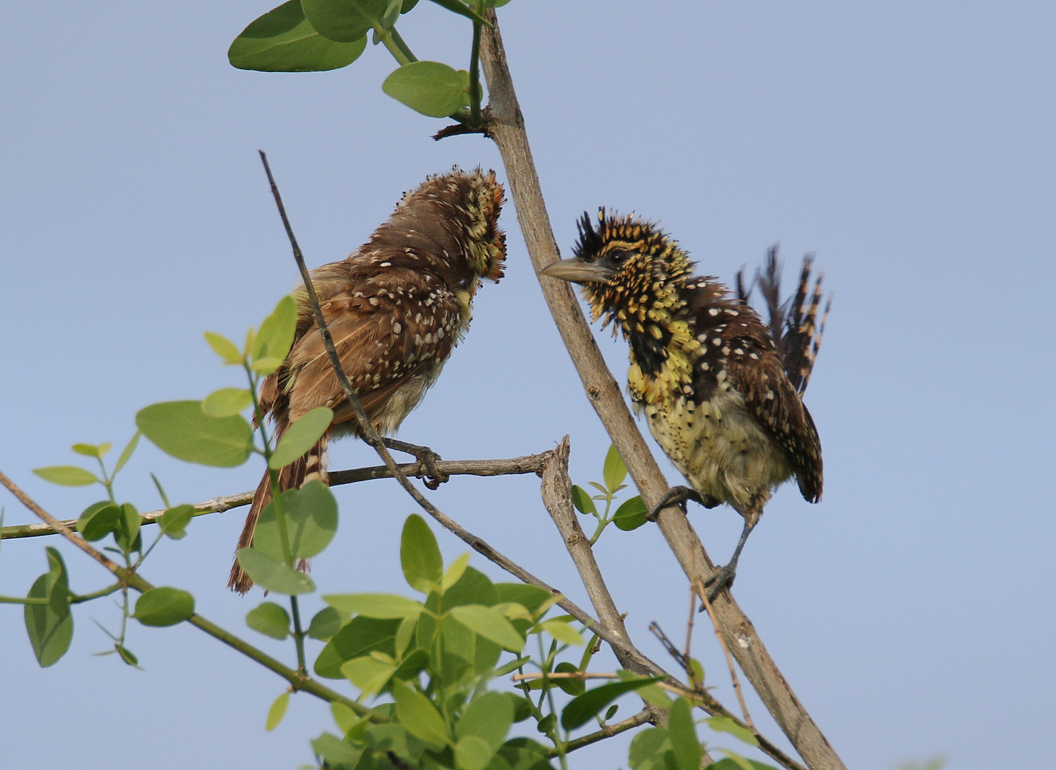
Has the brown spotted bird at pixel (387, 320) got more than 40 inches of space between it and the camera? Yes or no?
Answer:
No.
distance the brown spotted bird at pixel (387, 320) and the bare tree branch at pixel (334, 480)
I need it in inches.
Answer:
~2.8 inches.
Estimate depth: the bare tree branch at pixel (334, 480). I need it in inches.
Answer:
~16.7 inches.
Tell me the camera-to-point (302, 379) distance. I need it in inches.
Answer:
~17.1 inches.
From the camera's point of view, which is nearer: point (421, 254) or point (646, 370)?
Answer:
Point (646, 370).
